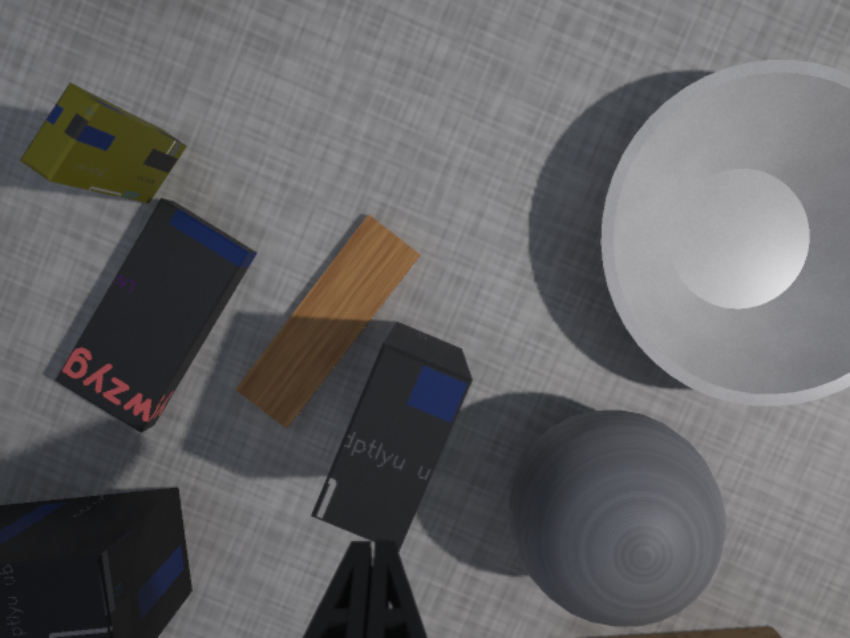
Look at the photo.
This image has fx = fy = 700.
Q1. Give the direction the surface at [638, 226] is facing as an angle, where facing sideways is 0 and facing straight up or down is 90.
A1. around 46°

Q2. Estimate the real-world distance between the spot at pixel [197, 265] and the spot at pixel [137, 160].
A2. around 3.3 cm

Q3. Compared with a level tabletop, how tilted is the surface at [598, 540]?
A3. around 23°

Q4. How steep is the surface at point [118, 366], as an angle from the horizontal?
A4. around 0°

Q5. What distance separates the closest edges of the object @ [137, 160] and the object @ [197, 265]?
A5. around 0.6 cm

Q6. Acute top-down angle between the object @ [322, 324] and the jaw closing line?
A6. around 52°

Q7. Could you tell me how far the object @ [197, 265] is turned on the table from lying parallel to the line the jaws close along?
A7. around 58°

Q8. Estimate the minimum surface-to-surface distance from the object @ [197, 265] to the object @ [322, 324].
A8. around 1.6 cm

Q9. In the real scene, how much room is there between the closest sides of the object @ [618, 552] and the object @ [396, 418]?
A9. around 2.6 cm

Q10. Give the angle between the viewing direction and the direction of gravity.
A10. around 4°

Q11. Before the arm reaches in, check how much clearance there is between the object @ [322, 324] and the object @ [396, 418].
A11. around 0.7 cm

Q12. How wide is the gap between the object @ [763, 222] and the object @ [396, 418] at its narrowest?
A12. around 4.3 cm

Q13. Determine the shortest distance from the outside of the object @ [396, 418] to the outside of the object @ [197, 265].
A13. around 4.8 cm

